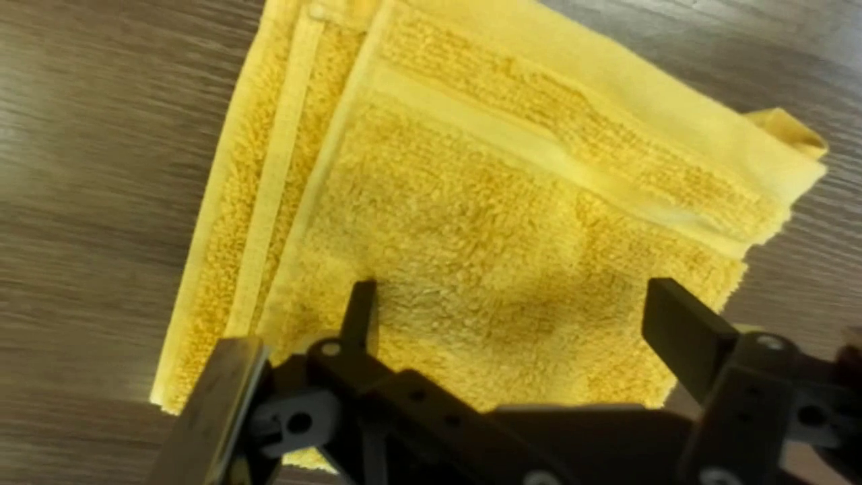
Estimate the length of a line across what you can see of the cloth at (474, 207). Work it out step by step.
Actual span ≈ 19.1 cm
Edge pixels: (201, 207), (792, 207)
Apparent span = 792 - 201 = 591 px
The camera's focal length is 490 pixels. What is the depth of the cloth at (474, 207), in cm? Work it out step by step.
Distance from the camera = focal length · actual span / apparent span = 490 · 19.1 / 591 = 15.8 cm
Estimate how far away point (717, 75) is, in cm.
16.4
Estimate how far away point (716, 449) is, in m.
0.08
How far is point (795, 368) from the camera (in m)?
0.11
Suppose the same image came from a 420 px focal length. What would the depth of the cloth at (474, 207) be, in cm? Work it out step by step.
Distance from the camera = focal length · actual span / apparent span = 420 · 19.1 / 591 = 13.6 cm
